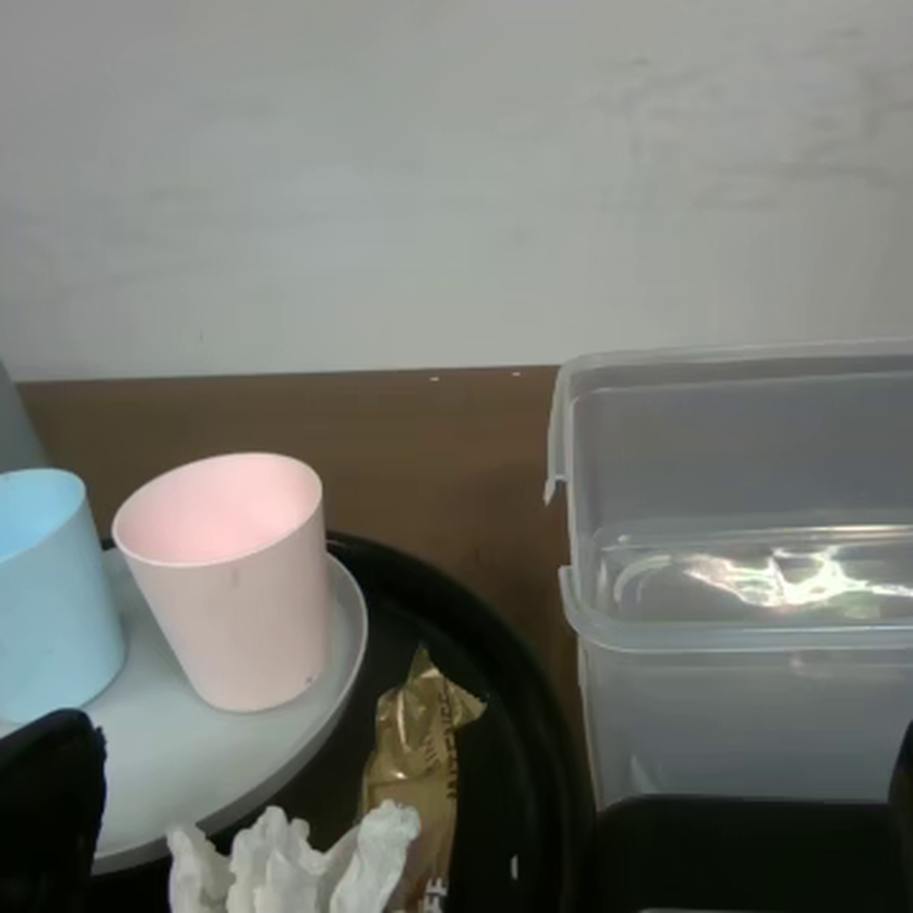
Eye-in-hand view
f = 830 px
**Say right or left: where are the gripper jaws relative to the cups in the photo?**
Right.

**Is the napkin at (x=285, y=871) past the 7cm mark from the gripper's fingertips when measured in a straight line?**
Yes.

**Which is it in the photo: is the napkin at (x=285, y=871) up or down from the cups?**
Down.

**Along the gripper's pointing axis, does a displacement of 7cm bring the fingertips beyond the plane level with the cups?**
No.

